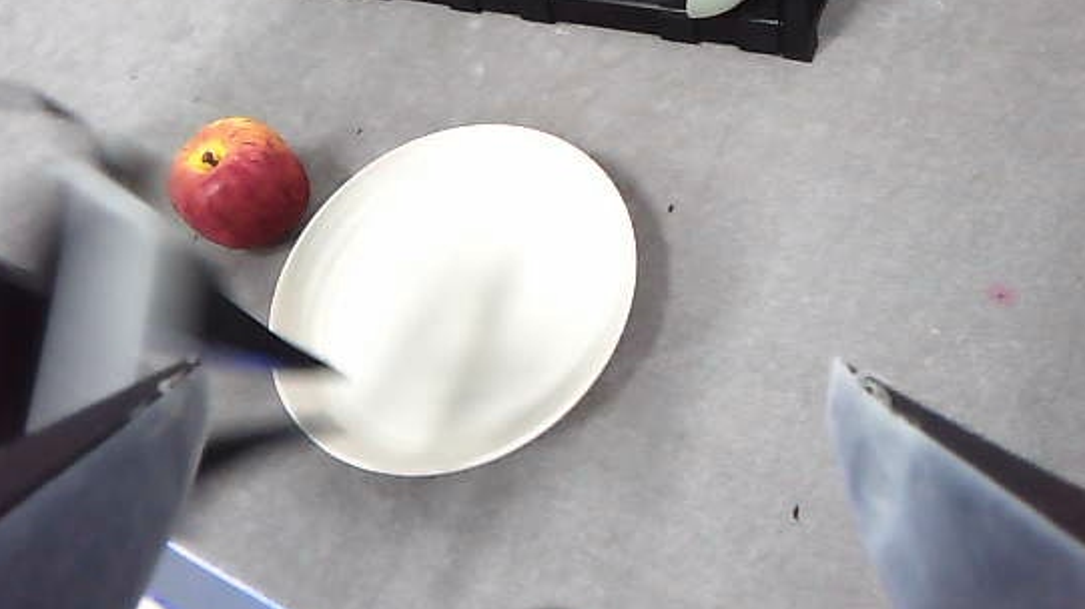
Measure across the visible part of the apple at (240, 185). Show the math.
Real size ≈ 7.2 cm
Opposite edges: (195, 231), (286, 140)
Apparent size = √((286 − 195)² + (231 − 140)²) = 129 px
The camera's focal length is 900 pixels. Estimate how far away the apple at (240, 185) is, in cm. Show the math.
Distance from the camera = focal length × real size / apparent size = 900 × 7.2 / 129 = 50.2 cm
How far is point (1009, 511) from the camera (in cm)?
7.8
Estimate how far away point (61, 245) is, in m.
0.24
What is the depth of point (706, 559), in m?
0.38
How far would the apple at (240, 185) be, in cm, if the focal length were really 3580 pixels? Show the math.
Distance from the camera = focal length × real size / apparent size = 3580 × 7.2 / 129 = 199.8 cm
